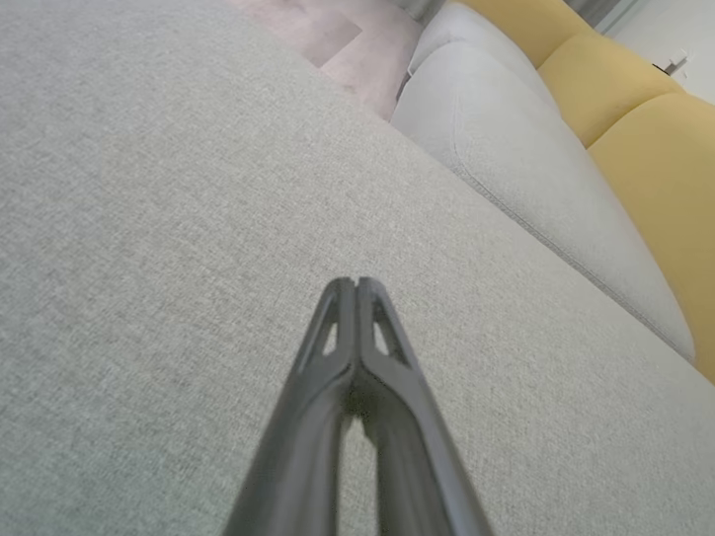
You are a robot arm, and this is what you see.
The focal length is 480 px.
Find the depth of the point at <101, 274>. 17.0 cm
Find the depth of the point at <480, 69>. 116.1 cm
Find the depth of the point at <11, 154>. 17.9 cm
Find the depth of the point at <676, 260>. 98.6 cm
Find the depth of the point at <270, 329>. 19.6 cm
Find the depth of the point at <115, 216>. 18.8 cm
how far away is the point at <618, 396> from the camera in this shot 33.4 cm
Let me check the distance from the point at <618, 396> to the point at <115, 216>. 33.2 cm
